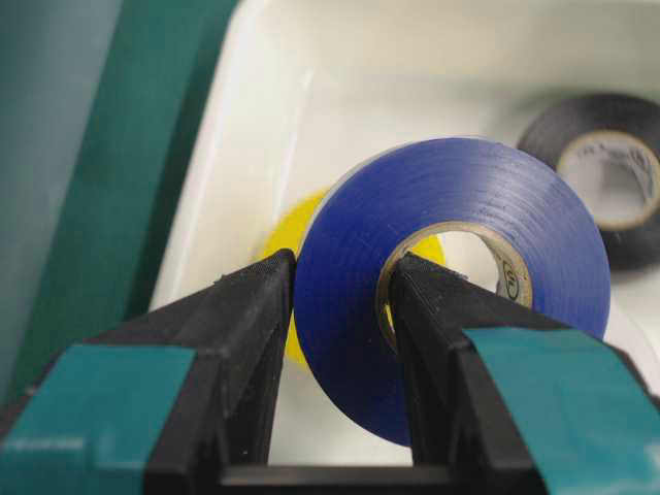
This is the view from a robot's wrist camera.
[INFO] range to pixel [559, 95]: 0.266 m
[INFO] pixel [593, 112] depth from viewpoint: 0.247 m
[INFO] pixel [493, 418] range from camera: 0.074 m
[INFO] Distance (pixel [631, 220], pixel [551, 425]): 0.190 m
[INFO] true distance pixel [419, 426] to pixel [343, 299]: 0.032 m
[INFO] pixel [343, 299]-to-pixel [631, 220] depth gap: 0.101 m
